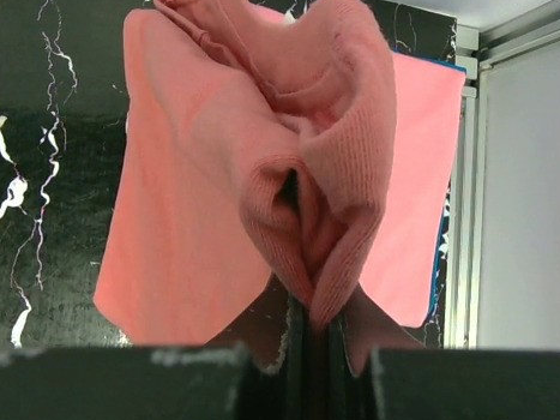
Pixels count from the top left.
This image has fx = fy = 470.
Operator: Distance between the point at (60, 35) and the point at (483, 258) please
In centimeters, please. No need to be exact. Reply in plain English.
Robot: The direct distance between the point at (60, 35) and the point at (483, 258) works out to 43 cm.
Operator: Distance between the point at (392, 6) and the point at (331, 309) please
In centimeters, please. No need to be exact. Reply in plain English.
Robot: The direct distance between the point at (392, 6) and the point at (331, 309) works out to 38 cm.
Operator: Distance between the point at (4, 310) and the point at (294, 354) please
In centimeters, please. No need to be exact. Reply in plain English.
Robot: The direct distance between the point at (4, 310) and the point at (294, 354) works out to 33 cm.
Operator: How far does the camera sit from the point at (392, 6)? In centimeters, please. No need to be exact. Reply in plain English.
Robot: The z-distance from the camera to the point at (392, 6) is 41 cm.
